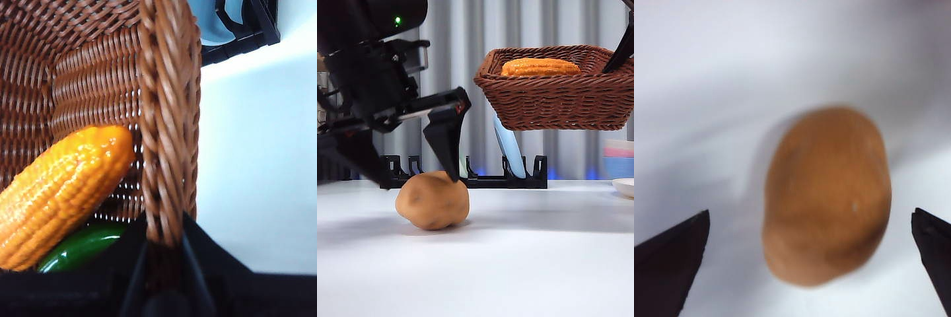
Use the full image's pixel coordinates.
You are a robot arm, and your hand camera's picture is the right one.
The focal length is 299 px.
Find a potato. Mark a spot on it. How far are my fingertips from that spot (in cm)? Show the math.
Where the fingertips would meet: at (812, 219), depth ≈ 13.3 cm
Potato: at (826, 194), depth ≈ 14.1 cm
Forward = object depth − fingertip depth = 14.1 − 13.3 = 0.8 cm
Right of the fingertips ≈ 0.7 cm
Down from the fingertips ≈ -1.0 cm
Total distance = √(forward² + right² + down²) = √(0.8² + 0.7² + (-1.0)²) = 1.5 cm
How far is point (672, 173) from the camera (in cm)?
18.2
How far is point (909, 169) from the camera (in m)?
0.193
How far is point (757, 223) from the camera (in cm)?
18.3
